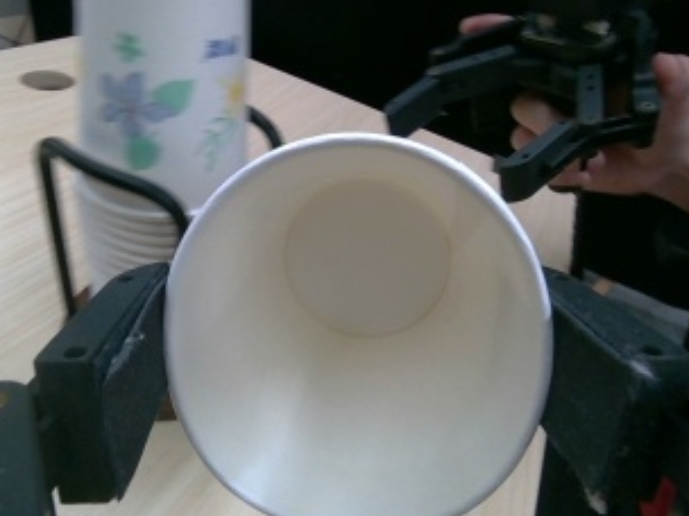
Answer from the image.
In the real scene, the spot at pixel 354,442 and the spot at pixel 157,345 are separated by 4.3 centimetres, point to point.
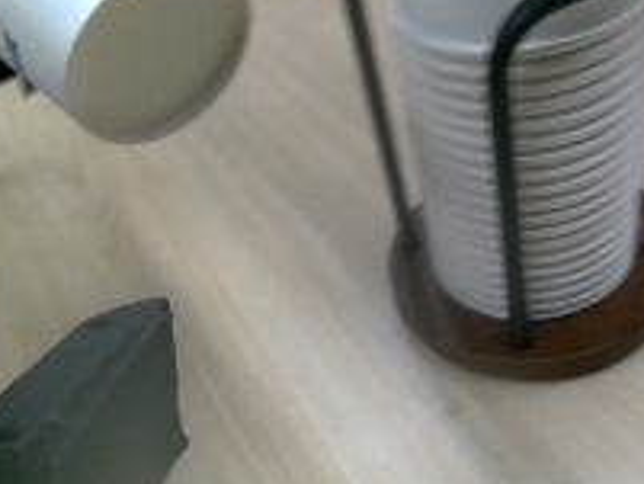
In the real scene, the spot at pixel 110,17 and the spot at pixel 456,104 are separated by 8.7 centimetres, point to point.
